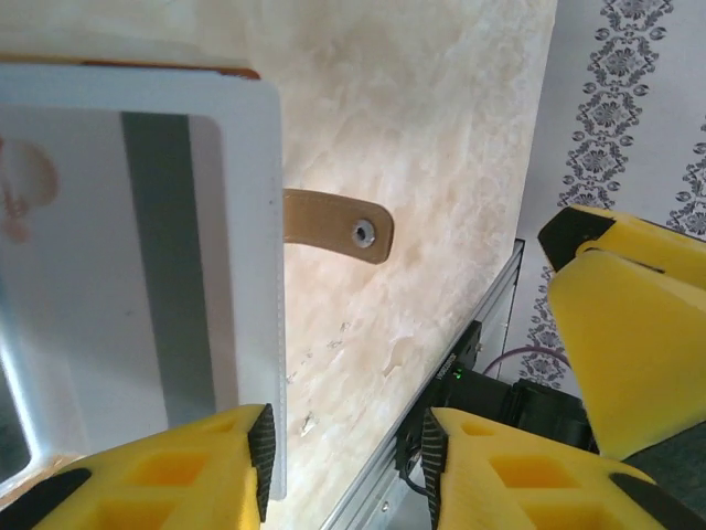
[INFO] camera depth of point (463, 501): 6.5 centimetres.
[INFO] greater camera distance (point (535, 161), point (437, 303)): Point (535, 161).
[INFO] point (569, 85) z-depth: 54.2 centimetres.
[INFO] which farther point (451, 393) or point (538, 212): Point (538, 212).
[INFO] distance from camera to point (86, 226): 10.0 centimetres.
